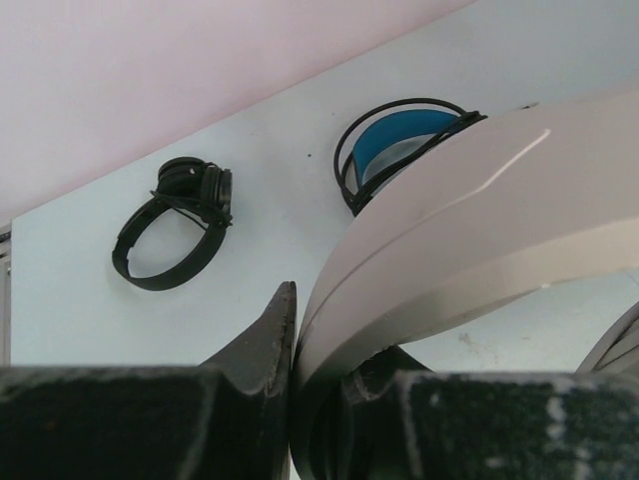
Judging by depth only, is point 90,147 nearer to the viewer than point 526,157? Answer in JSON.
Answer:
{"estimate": false}
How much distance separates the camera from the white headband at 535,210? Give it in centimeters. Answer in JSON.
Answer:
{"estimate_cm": 6.1}
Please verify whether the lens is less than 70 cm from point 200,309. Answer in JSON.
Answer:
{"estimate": true}
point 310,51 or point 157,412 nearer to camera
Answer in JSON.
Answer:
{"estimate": "point 157,412"}
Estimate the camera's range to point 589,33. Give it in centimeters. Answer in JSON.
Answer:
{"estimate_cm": 56.1}
